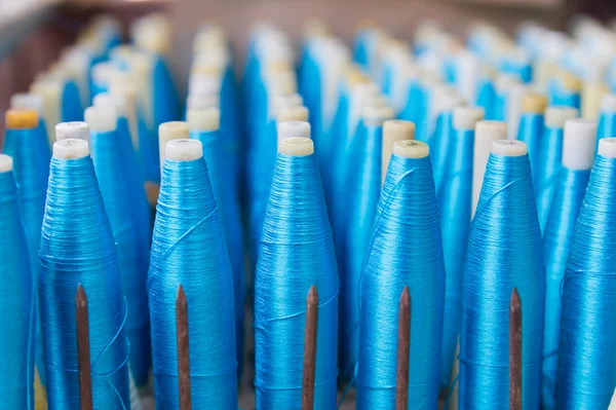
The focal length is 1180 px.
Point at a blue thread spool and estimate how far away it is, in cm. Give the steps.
Location: (455, 224)
Opposite edges: (445, 384), (463, 107)
Apparent size = √((463 - 445)² + (384 - 107)²) = 278 px
Actual size ≈ 26.9 cm
Distance from the camera = focal length · actual size / apparent size = 1180 · 26.9 / 278 = 114.2 cm
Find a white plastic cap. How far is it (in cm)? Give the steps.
Location: (579, 144)
Opposite edges: (577, 169), (581, 118)
Apparent size = √((581 - 577)² + (169 - 118)²) = 51 px
Actual size ≈ 4.6 cm
Distance from the camera = focal length · actual size / apparent size = 1180 · 4.6 / 51 = 106.4 cm
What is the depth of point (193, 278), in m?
0.97
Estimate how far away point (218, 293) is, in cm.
97.7
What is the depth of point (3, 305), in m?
0.92
